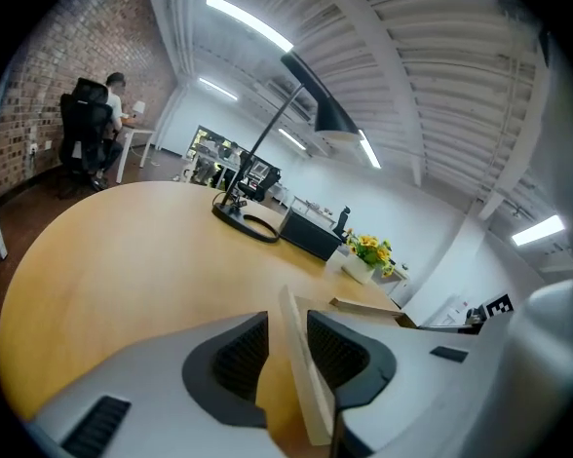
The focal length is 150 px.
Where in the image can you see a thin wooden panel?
[301, 376]

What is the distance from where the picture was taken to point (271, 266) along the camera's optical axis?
1.015ft

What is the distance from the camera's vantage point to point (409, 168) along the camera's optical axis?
2.78 meters

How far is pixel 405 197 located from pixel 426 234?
3.284 ft

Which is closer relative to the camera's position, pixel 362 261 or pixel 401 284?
pixel 362 261

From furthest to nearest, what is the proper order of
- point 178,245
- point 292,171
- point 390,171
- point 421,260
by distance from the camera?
point 292,171 → point 390,171 → point 421,260 → point 178,245

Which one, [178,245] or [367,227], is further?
[367,227]

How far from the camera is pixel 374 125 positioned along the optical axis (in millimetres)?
2391

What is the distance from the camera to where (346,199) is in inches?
160.22

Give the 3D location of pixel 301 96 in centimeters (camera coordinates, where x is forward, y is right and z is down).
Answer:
(276.3, 32.8, -308.6)

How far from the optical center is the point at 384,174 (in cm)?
337.6

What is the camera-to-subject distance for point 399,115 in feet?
5.67

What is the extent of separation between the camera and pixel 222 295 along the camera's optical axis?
0.18m

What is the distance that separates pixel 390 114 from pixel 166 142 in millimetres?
5897

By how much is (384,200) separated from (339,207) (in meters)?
1.28

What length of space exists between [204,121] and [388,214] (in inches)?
237.82

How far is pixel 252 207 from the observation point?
0.64 meters

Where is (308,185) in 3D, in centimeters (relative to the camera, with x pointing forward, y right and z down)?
(525.1, 79.8, -159.9)
